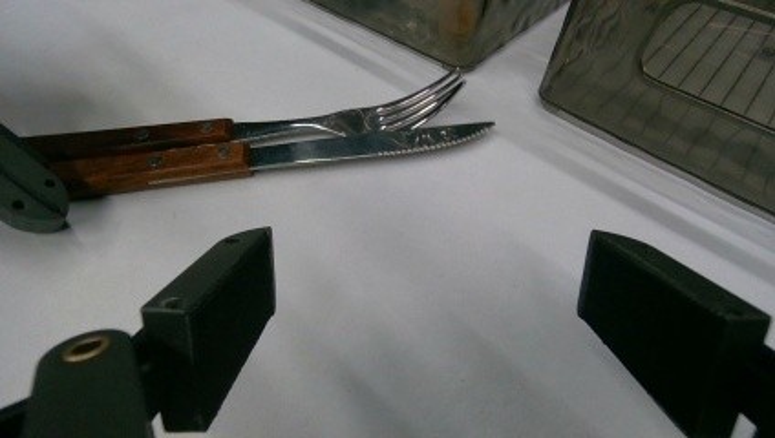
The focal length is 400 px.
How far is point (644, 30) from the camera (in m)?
0.143
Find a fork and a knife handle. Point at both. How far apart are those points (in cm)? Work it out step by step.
Fork: at (404, 114), depth ≈ 18.4 cm
Knife handle: at (95, 177), depth ≈ 15.4 cm
Offset across the image ≈ 12.6 cm
Depth offset = 18.4 − 15.4 = 3.0 cm
Straight-line distance = √(offset across the image² + depth offset²) = √(12.6² + 3.0²) = 13.0 cm
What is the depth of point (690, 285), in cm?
6.9
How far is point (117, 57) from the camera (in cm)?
22.2
